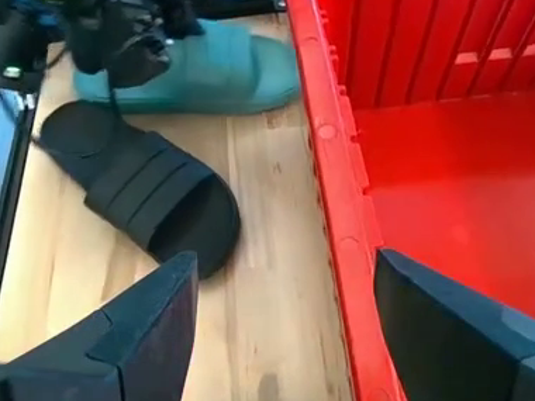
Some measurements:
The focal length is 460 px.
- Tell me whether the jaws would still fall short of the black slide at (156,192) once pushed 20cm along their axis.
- Yes.
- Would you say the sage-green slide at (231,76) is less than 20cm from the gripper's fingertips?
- No.
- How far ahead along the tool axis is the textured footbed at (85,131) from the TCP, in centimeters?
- Around 36.3cm forward.
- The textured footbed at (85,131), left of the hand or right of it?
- From what I can see, left.
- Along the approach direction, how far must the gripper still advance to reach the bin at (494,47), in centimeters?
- Something like 33.8cm.
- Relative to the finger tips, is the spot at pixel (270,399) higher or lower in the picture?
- In the picture, the spot at pixel (270,399) appears lower than the finger tips.
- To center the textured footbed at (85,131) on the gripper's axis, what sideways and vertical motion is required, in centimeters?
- Shift 17.6cm left and 4.9cm down.
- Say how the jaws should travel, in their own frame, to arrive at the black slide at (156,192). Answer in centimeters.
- Go 9.1cm left, 8.6cm down and 28.5cm forward.
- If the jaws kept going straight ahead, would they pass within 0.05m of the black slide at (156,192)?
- No.
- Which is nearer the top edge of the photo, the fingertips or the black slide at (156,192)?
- The black slide at (156,192) is closer to the top edge than the fingertips.
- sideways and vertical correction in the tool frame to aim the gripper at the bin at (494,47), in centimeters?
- You'd move 21.2cm right and 3.5cm up.
